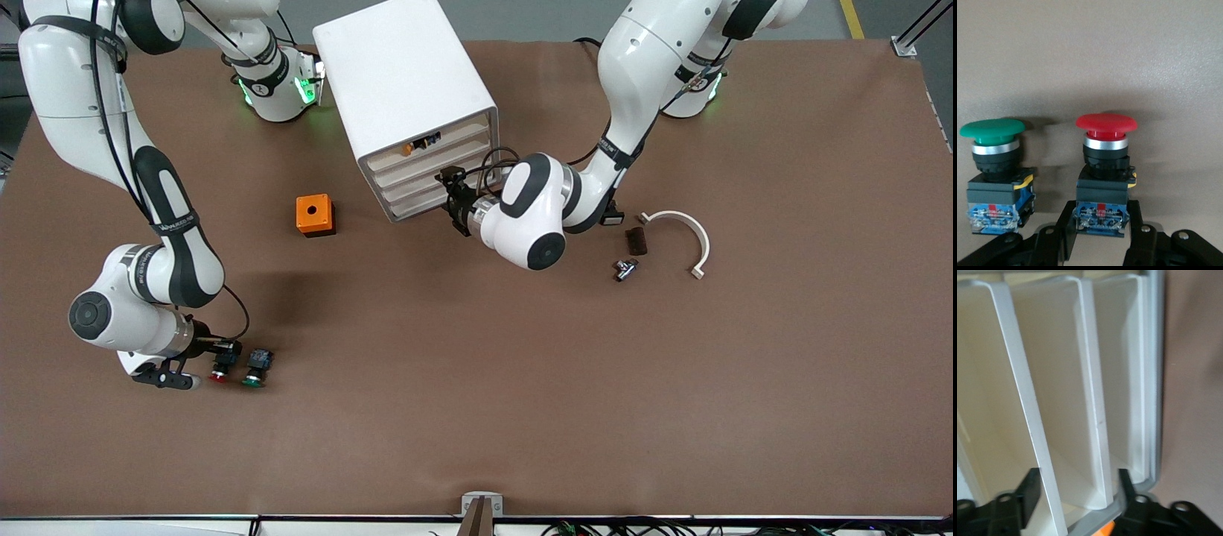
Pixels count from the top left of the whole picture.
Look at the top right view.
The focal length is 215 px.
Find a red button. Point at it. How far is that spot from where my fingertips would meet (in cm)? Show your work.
Where the fingertips would meet: pixel (1102, 211), depth ≈ 16.4 cm
Red button: pixel (1106, 124), depth ≈ 13.3 cm
Forward = object depth - fingertip depth = 13.3 - 16.4 = -3.1 cm
Right of the fingertips ≈ 0.4 cm
Down from the fingertips ≈ -6.5 cm
Straight-line distance = √(forward² + right² + down²) = √((-3.1)² + 0.4² + (-6.5)²) = 7.2 cm
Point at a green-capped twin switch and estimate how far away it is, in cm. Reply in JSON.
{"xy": [992, 128], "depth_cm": 13.9}
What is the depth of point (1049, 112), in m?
0.16
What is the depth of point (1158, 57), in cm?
15.0
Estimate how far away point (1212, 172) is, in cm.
16.3
